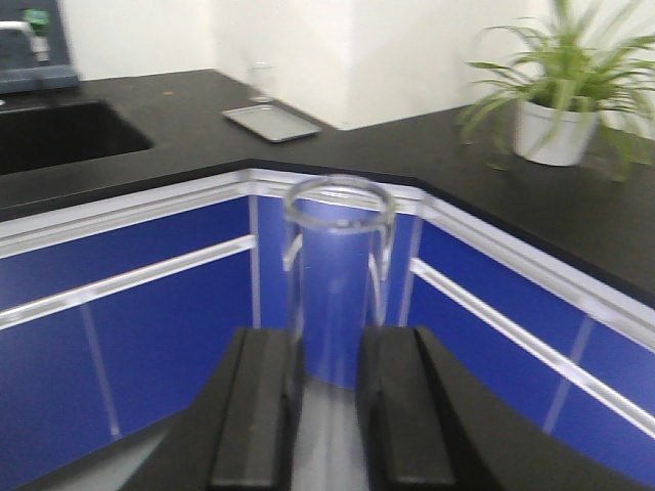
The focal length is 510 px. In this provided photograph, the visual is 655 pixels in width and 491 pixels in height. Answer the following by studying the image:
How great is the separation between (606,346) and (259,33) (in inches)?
45.78

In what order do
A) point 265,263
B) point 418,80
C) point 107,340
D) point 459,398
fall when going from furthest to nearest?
point 418,80 → point 265,263 → point 107,340 → point 459,398

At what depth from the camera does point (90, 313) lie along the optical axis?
1034 mm

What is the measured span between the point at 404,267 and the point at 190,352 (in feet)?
1.85

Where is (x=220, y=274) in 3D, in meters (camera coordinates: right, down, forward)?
(-0.251, 0.111, 1.209)

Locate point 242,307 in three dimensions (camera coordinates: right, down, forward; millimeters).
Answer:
(-215, 204, 1300)

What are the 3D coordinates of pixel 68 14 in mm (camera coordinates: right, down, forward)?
(-713, -592, 1416)

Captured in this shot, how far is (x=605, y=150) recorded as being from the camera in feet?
4.13

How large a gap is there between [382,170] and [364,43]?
1.089 feet

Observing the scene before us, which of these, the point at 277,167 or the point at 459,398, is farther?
the point at 277,167

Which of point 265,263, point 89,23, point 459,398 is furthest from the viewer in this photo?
point 89,23

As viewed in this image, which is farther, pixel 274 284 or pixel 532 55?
pixel 274 284

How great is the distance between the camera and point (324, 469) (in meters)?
0.10

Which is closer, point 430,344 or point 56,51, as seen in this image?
point 430,344

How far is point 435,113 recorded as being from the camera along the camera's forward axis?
144.4 centimetres

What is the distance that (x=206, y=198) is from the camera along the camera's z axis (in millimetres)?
1092

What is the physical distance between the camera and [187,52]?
5.450 feet

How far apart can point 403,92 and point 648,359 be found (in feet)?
2.75

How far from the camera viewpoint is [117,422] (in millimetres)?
1202

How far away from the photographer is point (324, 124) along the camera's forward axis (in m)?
1.30

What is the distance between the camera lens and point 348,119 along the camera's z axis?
1.26 metres

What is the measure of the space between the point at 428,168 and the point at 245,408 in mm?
1047

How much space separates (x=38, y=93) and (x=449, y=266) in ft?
3.78
